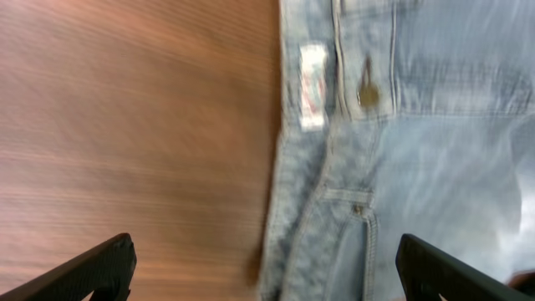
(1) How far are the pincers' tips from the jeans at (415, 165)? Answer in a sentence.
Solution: It's 0.197 meters.
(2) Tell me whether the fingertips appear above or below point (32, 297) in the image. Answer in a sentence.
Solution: In the image, the fingertips are above point (32, 297).
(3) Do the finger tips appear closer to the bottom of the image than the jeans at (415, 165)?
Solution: Yes.
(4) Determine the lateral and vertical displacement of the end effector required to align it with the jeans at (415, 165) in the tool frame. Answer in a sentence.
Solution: Move 0.131 meters right and 0.046 meters down.
